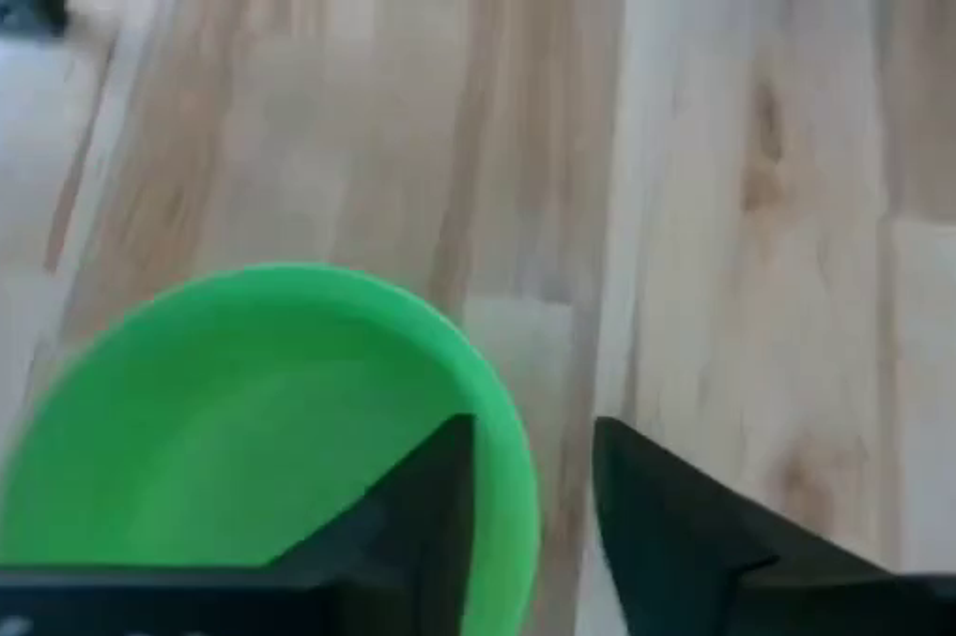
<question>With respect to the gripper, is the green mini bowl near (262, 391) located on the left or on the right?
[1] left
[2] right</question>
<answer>1</answer>
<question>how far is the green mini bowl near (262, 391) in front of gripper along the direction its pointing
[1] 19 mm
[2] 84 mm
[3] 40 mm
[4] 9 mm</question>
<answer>3</answer>
